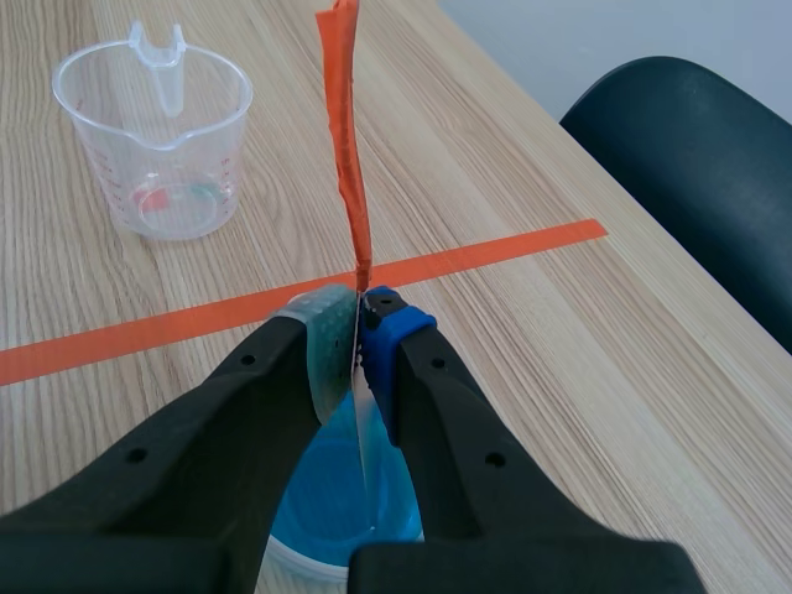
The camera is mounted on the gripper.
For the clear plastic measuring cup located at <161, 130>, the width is 92 millimetres.
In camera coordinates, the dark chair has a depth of 444 millimetres.
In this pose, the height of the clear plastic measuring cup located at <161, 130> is 89 millimetres.
